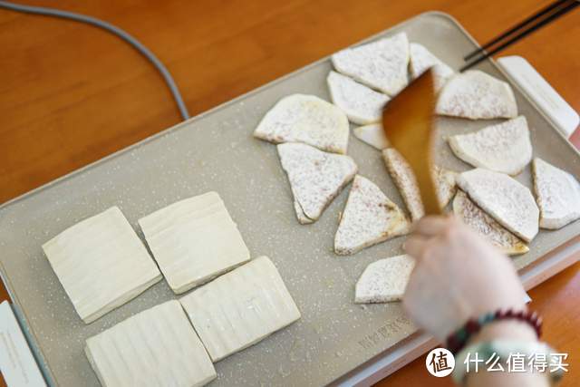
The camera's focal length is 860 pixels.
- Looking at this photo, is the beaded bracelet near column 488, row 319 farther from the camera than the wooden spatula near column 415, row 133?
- no
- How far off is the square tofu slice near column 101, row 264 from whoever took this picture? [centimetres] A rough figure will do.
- ~72 centimetres
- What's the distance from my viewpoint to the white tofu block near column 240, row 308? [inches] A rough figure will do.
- ~28 inches
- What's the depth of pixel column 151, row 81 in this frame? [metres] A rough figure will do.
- ~0.88 metres
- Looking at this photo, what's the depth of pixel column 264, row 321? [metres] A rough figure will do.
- ~0.70 metres
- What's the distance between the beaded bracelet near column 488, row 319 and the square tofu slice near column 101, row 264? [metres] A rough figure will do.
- ~0.34 metres
